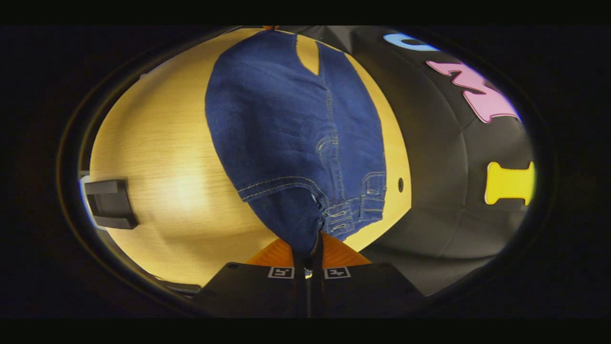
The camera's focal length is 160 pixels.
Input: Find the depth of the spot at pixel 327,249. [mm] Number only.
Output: 104
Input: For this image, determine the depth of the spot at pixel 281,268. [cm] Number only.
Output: 7.2
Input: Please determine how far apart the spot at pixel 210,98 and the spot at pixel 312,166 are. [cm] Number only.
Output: 16.4
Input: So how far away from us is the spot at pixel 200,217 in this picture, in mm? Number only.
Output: 136
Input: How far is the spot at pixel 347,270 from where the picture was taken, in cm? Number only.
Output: 6.7
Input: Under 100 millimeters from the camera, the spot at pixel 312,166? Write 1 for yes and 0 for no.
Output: 0
